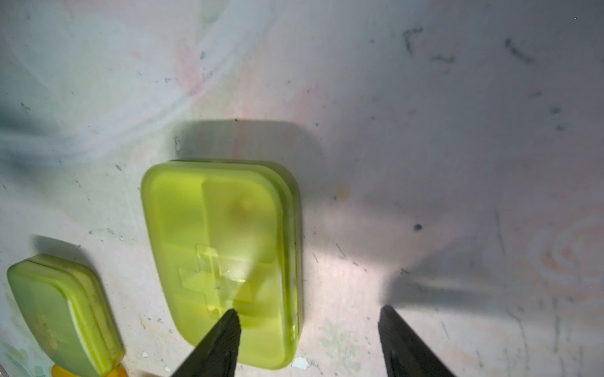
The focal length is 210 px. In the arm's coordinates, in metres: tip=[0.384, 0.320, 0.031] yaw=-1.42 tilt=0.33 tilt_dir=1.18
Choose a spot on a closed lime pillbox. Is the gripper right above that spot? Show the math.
Closed lime pillbox: at (221, 261)
Going straight down, the gripper lands at: (314, 289)
Offset right in the picture ≈ -0.037 m
Offset up in the picture ≈ 0.022 m
Picture right, in the arm's axes = (cos(yaw), sin(yaw)) = (cos(-1.42), sin(-1.42)) = (0.150, -0.989)
Picture up, in the arm's axes = (-sin(yaw), cos(yaw)) = (0.989, 0.150)
Move = offset right × picture right + offset up × picture up = -0.037 × (0.150, -0.989) + 0.022 × (0.989, 0.150) = (0.016, 0.040) m
Target = tip + move = (0.384, 0.320) + (0.016, 0.040) = (0.400, 0.360) m
Length of the move = √(0.016² + 0.040²) = 0.043 m
Lined up (within 0.02 m)? 0.043 ≥ 0.02, so no
